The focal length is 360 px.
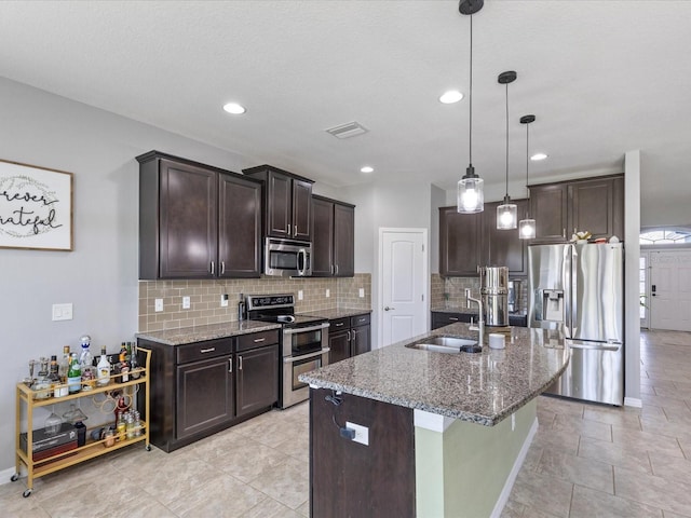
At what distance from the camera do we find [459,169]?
4621 millimetres

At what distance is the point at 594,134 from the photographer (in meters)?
3.38

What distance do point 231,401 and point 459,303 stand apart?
146 inches

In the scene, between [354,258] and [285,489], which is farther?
[354,258]

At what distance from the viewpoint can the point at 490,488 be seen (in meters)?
2.03

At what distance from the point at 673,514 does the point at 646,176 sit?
14.0 ft

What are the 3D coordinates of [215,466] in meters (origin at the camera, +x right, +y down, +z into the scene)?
(-0.95, 1.52, 2.67)

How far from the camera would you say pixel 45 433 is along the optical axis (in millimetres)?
2480

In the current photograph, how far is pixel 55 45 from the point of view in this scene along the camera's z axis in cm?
210

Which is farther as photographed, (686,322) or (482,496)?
(686,322)

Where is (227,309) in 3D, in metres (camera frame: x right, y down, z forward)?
(-1.25, 0.53, 3.86)

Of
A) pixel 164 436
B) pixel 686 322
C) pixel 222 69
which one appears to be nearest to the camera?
pixel 222 69

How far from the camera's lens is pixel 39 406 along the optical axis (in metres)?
2.42

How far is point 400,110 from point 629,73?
151cm

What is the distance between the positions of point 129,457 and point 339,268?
313cm

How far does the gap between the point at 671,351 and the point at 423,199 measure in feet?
18.4

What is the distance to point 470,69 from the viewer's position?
7.50 ft

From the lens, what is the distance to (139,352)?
119 inches

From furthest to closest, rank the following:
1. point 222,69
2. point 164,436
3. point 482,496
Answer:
point 164,436 → point 222,69 → point 482,496

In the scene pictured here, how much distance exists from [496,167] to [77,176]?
4.32 meters

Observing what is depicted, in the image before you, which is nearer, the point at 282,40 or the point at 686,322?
the point at 282,40

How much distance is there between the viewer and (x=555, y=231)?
4.54 meters

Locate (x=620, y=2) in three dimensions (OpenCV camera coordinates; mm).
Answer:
(1301, -1214, 1727)
